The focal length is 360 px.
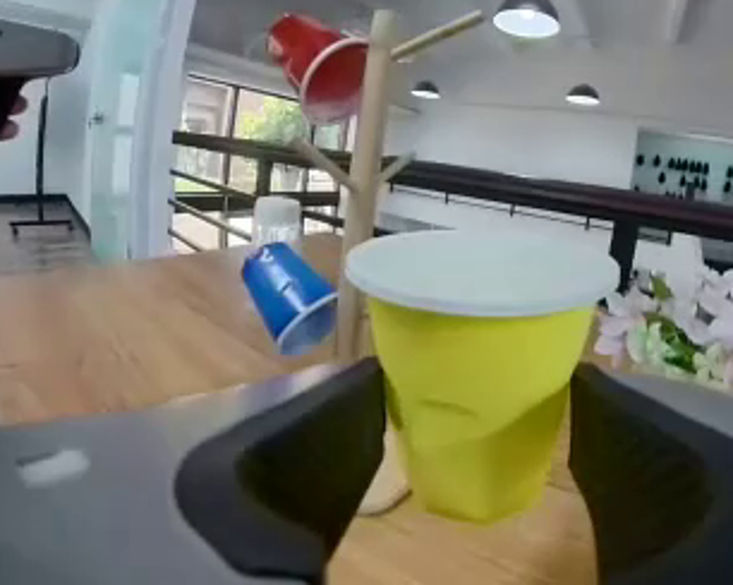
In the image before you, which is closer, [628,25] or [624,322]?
[624,322]

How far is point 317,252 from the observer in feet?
2.73

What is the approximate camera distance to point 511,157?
5.88 metres

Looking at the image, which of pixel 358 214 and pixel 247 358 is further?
pixel 247 358

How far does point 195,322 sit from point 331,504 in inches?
18.17

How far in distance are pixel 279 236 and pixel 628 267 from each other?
0.73 metres

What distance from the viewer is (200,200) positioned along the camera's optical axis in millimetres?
5184

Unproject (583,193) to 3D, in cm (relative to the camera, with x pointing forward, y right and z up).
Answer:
(69.5, 48.7, 21.0)

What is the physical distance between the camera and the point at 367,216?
0.820 ft

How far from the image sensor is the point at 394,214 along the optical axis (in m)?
7.87

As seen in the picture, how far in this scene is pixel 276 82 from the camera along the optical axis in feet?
15.67

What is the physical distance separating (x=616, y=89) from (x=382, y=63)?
6539 mm

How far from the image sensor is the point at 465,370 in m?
0.07

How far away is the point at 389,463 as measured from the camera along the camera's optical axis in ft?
0.95

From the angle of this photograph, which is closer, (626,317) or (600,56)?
(626,317)

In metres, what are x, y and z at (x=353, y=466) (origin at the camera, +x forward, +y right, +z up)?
(0.084, -0.004, -0.039)

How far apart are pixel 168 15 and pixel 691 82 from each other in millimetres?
6700
